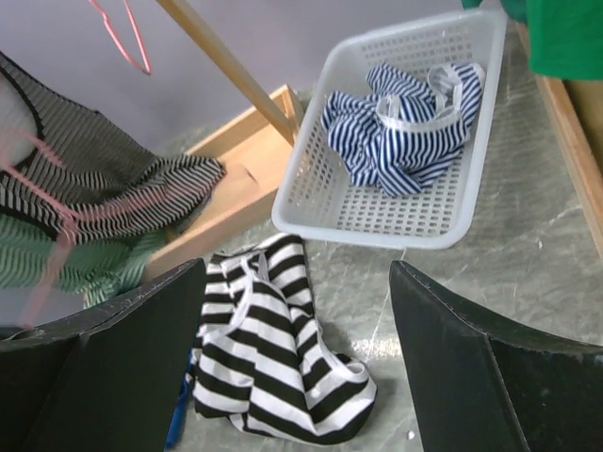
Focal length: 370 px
1. If this photo were printed on thin paper and viewed from the front, which side would the blue cloth at (397, 137) be on, left or right?
Right.
2. From the viewpoint of someone looking back toward the camera, is the blue cloth at (397, 137) on their left or right?
Left.
